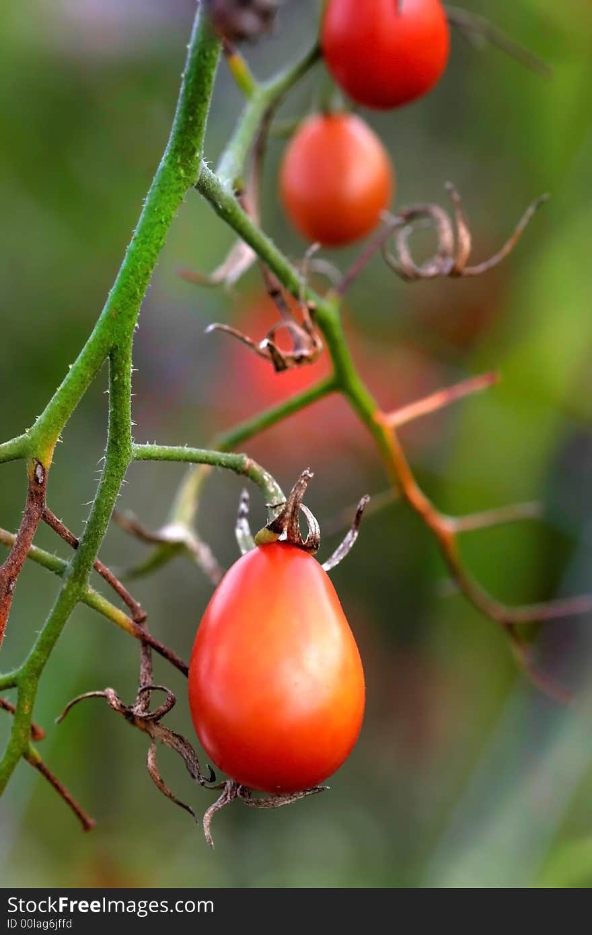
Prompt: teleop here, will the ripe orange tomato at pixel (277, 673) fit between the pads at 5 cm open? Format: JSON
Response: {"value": true}

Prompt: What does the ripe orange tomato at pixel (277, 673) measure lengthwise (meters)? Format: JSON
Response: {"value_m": 0.032}

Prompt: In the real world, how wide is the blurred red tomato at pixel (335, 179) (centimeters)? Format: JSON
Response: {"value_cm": 2.3}

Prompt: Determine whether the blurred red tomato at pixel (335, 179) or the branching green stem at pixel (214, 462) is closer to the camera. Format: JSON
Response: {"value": "branching green stem"}

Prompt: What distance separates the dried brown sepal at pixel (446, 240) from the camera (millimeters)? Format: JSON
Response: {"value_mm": 232}

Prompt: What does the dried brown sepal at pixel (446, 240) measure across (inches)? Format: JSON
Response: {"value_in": 0.6}

